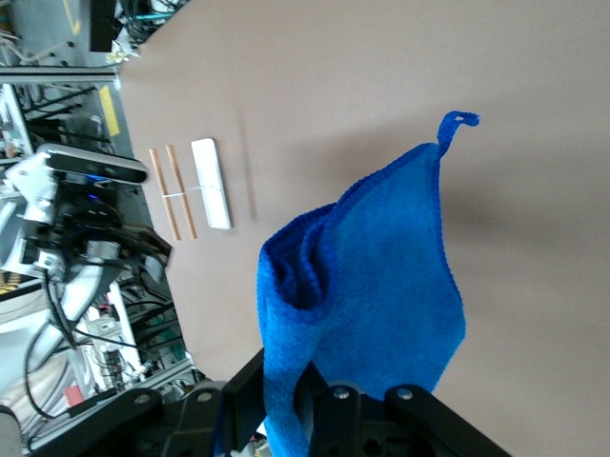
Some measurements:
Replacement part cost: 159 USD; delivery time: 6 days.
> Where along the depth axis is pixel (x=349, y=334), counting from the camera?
17.6 centimetres
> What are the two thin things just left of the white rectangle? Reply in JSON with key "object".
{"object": "wooden sticks"}
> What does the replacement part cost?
The replacement part costs 159 USD.
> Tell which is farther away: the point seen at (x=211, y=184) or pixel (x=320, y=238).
The point seen at (x=211, y=184)
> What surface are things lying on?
They are lying on a plain tan tabletop.
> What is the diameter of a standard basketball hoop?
A standard basketball hoop is 18 inches (about 46 cm) in diameter.
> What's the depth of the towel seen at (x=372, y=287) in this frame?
18.2 centimetres
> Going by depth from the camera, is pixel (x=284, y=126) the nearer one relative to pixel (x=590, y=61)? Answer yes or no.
No
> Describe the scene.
A dark gripper holds a blue cloth with a small hanging loop above a plain tan surface. A white rectangular object and two thin wooden sticks lie on the surface. Robotic equipment and many cables are visible on the left.
